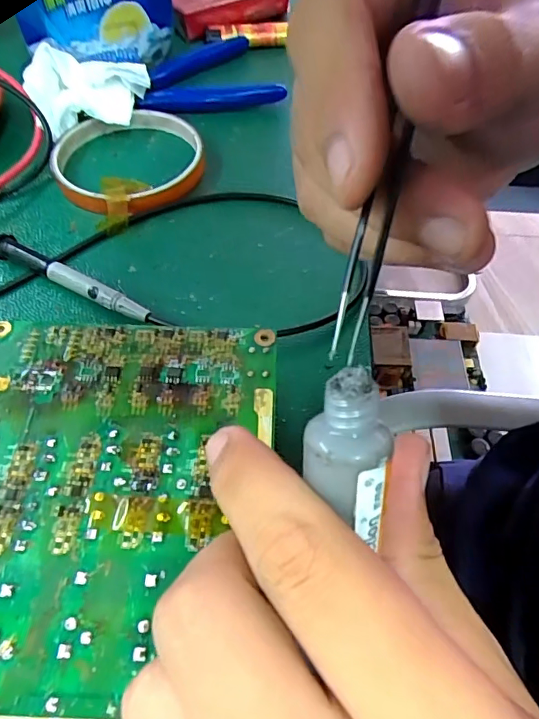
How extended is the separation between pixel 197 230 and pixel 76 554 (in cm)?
17.3

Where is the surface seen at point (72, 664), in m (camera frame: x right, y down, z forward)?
(-0.048, 0.075, 0.118)

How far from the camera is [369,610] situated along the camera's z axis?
0.081m

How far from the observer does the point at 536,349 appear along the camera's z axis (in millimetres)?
915

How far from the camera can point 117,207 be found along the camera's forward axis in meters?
0.255

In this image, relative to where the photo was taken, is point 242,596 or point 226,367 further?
point 226,367

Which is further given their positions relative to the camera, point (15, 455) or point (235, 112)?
point (235, 112)

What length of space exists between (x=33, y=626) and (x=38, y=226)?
20.2 centimetres

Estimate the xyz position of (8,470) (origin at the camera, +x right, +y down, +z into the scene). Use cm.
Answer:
(-7.9, 3.4, 14.6)

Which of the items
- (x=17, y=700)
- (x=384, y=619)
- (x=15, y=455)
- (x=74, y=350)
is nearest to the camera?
(x=384, y=619)

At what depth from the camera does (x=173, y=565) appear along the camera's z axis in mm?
132

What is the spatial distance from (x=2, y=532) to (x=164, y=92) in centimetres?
28.2

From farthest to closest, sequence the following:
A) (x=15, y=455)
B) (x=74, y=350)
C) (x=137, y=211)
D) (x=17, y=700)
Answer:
(x=137, y=211) → (x=74, y=350) → (x=15, y=455) → (x=17, y=700)

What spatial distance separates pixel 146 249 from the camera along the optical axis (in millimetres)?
246

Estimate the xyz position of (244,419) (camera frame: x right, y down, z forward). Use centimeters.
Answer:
(-0.8, 1.9, 15.6)

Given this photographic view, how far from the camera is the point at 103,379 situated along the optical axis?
164 mm

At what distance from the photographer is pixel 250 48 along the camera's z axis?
356 millimetres

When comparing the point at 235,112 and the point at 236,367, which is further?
the point at 235,112

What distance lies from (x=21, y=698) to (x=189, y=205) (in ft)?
0.729

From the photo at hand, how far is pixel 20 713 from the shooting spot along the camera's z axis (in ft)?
0.369

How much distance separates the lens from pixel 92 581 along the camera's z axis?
0.424 ft

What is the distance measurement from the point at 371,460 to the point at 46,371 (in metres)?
0.121
